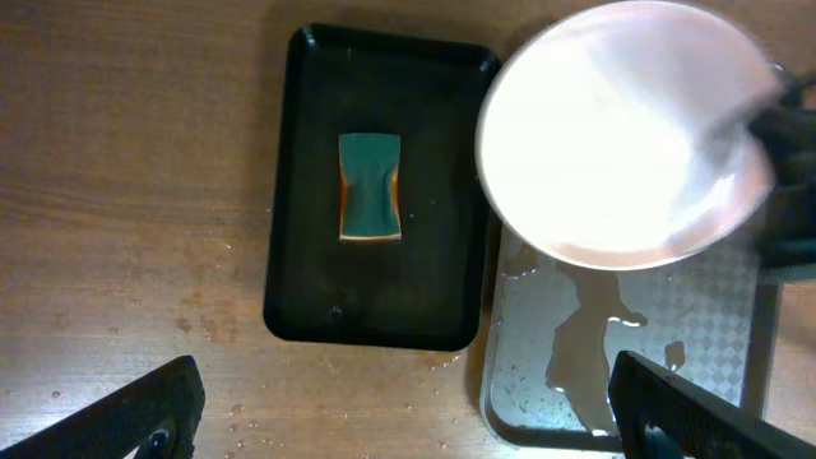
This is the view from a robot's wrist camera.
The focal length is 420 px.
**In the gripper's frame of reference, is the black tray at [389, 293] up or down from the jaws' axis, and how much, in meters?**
It's 0.158 meters down in the gripper's frame.

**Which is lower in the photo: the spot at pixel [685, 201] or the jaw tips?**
In the photo, the jaw tips appear lower than the spot at pixel [685, 201].

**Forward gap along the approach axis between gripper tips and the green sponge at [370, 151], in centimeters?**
29.0 centimeters more.

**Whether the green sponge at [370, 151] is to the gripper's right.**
No.

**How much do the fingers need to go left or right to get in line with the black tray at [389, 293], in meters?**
Should be 0.020 meters left.

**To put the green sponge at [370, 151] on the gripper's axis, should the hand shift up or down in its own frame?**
Move down.

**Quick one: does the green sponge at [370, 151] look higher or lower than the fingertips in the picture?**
The green sponge at [370, 151] is higher in the picture.

